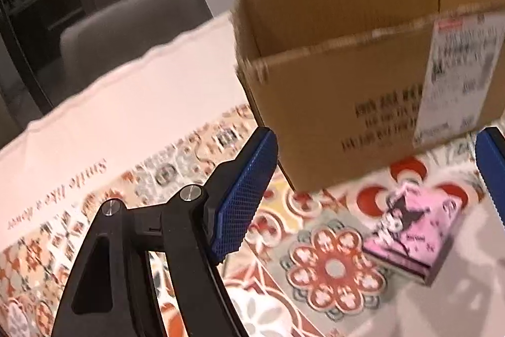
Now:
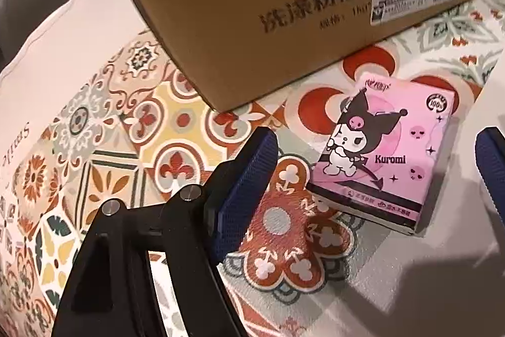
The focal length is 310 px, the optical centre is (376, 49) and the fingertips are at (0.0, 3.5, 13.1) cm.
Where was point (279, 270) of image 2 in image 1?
[333, 299]
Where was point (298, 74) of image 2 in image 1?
[358, 173]
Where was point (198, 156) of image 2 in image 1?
[280, 221]
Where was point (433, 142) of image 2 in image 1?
[443, 230]
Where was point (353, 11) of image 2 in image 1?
[401, 138]
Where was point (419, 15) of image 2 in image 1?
[448, 136]
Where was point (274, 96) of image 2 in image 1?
[339, 187]
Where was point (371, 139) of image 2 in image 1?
[405, 224]
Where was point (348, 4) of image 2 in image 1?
[399, 134]
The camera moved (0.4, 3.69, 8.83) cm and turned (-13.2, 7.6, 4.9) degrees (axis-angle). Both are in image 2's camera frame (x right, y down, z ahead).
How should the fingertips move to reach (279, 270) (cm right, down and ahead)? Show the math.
Same point in image 1: (333, 299)
Lens distortion: too large to triangulate
Depth by eye ≈ 11.7 cm
Right of the camera ≈ -4.7 cm
Down from the camera ≈ 10.8 cm
From the fingertips = (right, down, depth) − fingertips = (-4.7, 10.8, 11.7) − (0.0, 3.5, 13.1) = (-4.7, 7.3, -1.4) cm
Would closing now pinch that exact spot? no
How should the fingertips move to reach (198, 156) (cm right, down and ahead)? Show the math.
Same point in image 1: (280, 221)
Lens distortion: too large to triangulate
Depth by eye ≈ 15.9 cm
Right of the camera ≈ -10.9 cm
Down from the camera ≈ 6.5 cm
From the fingertips = (right, down, depth) − fingertips = (-10.9, 6.5, 15.9) − (0.0, 3.5, 13.1) = (-10.9, 3.0, 2.8) cm
Would closing now pinch that exact spot? no
